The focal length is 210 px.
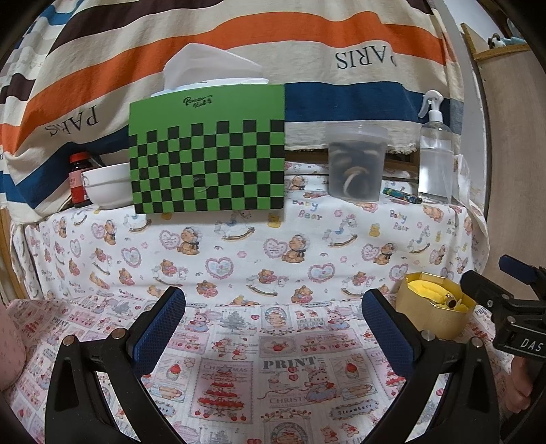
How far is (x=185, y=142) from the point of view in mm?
185

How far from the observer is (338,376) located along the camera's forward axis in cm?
15.6

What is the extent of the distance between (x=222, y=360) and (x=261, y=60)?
39.7 centimetres

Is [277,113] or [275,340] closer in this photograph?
[277,113]

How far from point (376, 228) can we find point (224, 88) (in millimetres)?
240

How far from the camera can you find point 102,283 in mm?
258

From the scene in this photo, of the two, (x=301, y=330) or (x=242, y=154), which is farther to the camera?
(x=301, y=330)

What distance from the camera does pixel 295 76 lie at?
0.840 ft

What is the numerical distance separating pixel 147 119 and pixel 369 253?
1.046 ft

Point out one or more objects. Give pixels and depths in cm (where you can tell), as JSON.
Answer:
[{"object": "lidded plastic tub", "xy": [355, 161], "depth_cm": 24.3}, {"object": "dark jar", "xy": [77, 181]}, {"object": "white bowl", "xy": [106, 186], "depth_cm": 20.6}, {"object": "green checkered tissue box", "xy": [208, 150], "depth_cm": 19.0}]

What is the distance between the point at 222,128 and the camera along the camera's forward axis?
0.603 feet

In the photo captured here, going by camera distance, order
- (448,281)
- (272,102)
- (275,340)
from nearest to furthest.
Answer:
(272,102) < (275,340) < (448,281)

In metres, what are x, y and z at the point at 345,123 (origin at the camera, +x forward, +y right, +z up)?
(0.230, 0.093, 0.132)

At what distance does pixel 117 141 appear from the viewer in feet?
0.904

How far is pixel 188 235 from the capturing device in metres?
0.239

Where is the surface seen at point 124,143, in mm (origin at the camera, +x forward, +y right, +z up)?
(288, -267, 153)

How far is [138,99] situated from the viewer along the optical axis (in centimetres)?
23.9

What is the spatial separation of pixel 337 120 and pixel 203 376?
385mm
